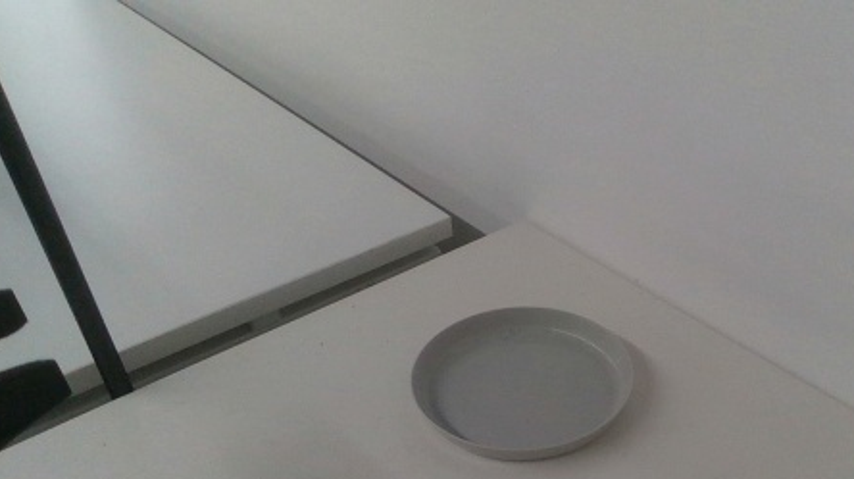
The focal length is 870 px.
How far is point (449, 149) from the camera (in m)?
1.011
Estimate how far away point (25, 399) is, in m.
0.385
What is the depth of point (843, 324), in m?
0.682
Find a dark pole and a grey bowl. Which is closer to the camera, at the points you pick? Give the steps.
Dark pole: at (35, 202), depth: about 60.7 cm
Grey bowl: at (520, 383), depth: about 73.4 cm
Comparison: 60.7 < 73.4
Closer: dark pole
